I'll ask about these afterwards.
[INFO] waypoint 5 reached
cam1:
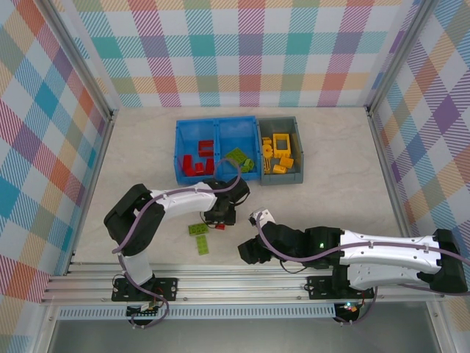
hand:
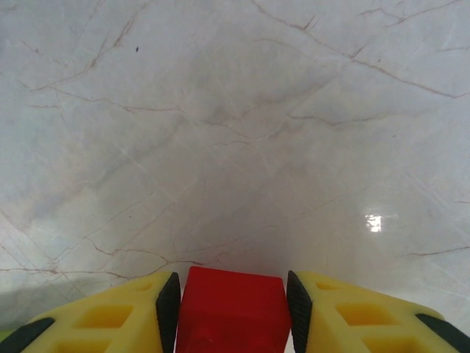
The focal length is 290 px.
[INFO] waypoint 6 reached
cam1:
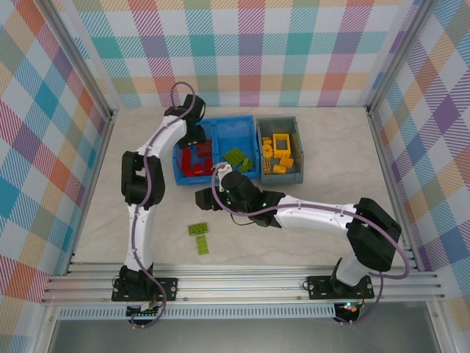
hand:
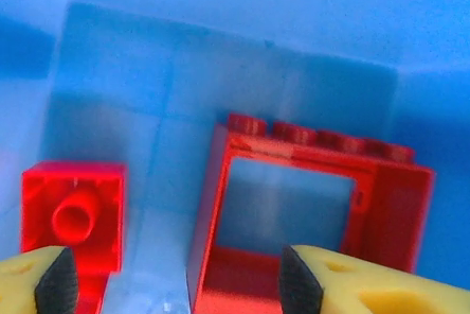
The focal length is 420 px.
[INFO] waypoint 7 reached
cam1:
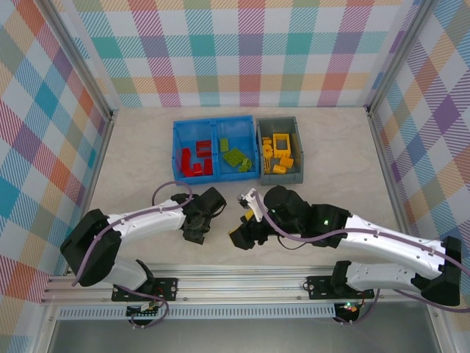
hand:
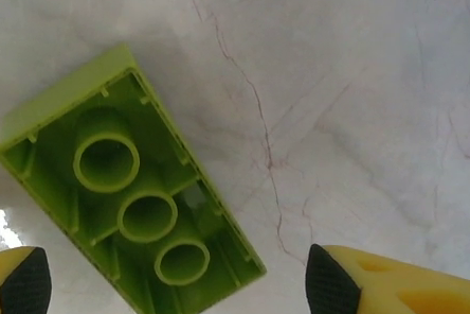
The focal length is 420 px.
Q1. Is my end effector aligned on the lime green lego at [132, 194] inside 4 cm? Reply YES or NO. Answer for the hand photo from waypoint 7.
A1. YES

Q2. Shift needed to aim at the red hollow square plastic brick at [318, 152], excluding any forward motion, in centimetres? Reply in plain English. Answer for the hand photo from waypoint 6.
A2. The move is 4.3 cm right and 0.6 cm up.

